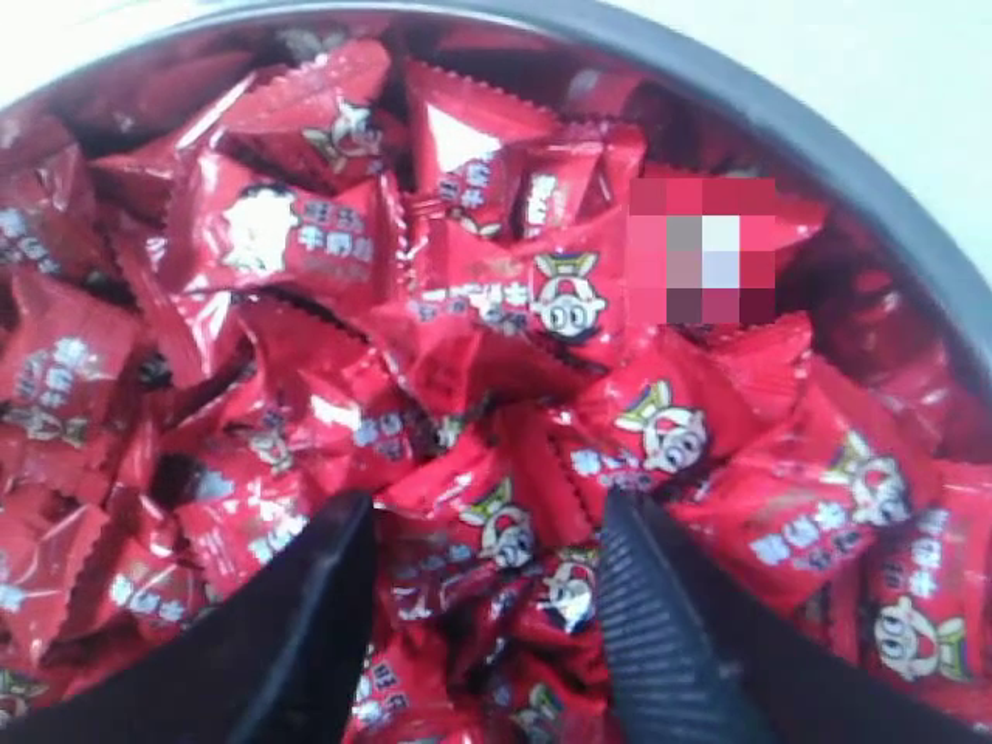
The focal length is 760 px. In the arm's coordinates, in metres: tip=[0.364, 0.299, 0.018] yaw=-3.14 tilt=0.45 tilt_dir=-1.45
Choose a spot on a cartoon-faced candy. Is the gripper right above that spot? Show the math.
Cartoon-faced candy: at (673, 430)
Where the gripper would land: (491, 538)
Offset right in the picture ~ 0.030 m
Offset up in the picture ~ 0.019 m
Picture right, in the arm's axes = (cos(yaw), sin(yaw)) = (cos(-3.14), sin(-3.14)) = (-1.000, -0.002)
Picture up, in the arm's axes = (-sin(yaw), cos(yaw)) = (0.002, -1.000)
Move = offset right * picture right + offset up * picture up = 0.030 * (-1.000, -0.002) + 0.019 * (0.002, -1.000) = (-0.030, -0.019) m
Goal = tip + move = (0.364, 0.299) + (-0.030, -0.019) = (0.334, 0.280) m
Distance to move = sqrt((-0.030)**2 + (-0.019)**2) = 0.036 m
Lined up (within 0.02 m)? 0.036 >= 0.02, so no
